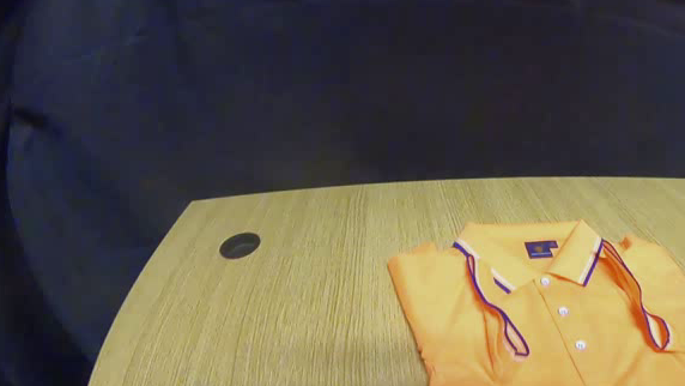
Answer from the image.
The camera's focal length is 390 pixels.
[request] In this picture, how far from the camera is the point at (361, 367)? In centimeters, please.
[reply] It's about 29 centimeters away.
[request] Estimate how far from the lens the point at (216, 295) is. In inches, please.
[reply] The point at (216, 295) sits about 16 inches away.
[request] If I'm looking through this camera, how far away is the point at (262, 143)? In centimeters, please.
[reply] It's 59 centimeters away.
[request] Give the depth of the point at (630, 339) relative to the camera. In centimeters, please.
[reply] The depth is 24 centimeters.
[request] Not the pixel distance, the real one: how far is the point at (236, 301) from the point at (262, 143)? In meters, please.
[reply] About 0.29 meters apart.
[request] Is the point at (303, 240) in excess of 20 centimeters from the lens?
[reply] Yes.
